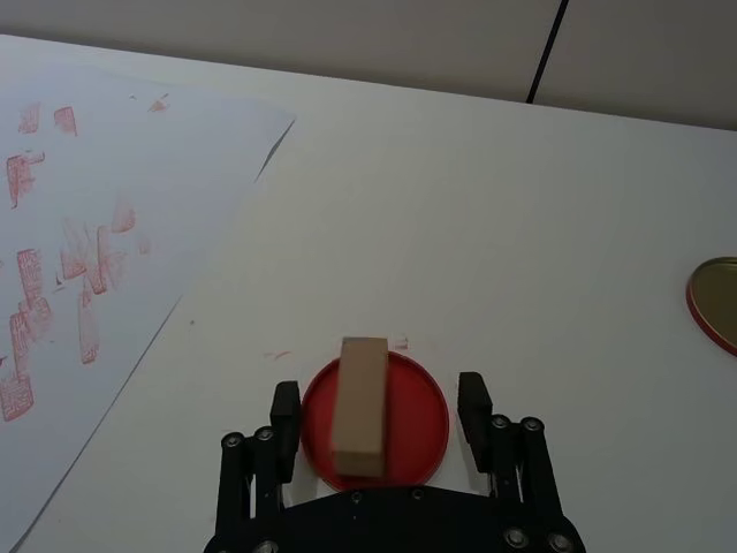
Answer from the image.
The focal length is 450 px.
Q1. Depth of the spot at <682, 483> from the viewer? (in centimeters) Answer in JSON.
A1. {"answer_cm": 19.0}

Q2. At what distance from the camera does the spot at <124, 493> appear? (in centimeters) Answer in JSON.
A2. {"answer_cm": 18.4}

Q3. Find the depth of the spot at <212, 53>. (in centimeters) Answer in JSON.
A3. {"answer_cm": 37.4}

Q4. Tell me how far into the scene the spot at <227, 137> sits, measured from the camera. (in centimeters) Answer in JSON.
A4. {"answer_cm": 31.3}

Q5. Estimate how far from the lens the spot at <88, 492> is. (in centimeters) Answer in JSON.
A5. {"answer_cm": 18.4}

